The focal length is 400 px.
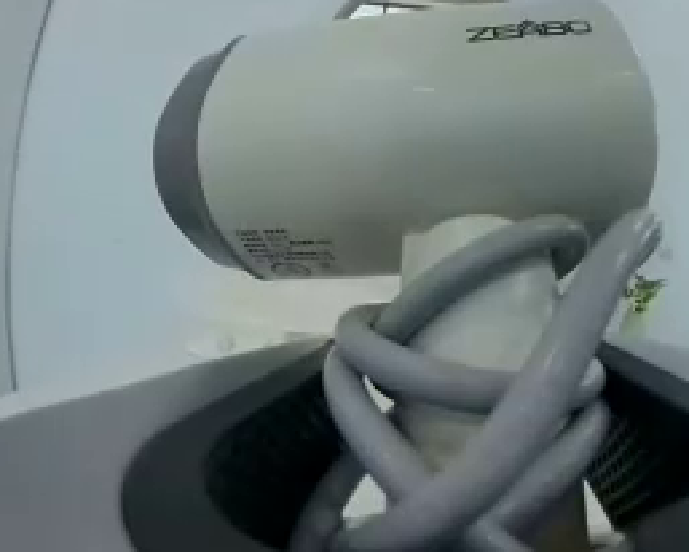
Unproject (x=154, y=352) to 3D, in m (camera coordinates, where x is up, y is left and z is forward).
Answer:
(-0.177, 0.412, 0.929)

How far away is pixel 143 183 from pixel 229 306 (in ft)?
1.04

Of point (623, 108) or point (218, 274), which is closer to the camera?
point (623, 108)

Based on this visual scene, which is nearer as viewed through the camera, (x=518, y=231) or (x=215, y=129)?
(x=518, y=231)

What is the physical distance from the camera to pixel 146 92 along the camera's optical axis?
2.716 feet

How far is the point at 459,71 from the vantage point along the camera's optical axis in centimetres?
8.3

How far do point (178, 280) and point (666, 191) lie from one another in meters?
1.05

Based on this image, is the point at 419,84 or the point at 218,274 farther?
the point at 218,274

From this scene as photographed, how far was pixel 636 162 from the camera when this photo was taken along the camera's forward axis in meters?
0.08

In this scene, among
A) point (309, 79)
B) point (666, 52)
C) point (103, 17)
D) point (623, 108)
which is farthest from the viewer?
point (103, 17)

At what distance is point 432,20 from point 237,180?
0.07 meters

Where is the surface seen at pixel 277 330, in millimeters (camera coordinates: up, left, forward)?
(-91, 110, 714)

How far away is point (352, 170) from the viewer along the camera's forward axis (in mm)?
99

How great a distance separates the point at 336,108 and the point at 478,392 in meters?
0.07

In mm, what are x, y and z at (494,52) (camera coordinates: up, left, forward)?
(52, -34, 80)

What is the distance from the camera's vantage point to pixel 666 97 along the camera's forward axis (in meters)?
0.62

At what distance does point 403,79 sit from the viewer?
88 millimetres

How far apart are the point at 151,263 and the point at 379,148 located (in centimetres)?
90.5

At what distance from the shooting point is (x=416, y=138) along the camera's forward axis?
0.09 metres

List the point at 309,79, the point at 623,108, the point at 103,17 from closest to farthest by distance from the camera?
the point at 623,108
the point at 309,79
the point at 103,17

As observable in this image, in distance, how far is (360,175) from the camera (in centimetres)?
9.8

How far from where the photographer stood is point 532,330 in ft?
0.29
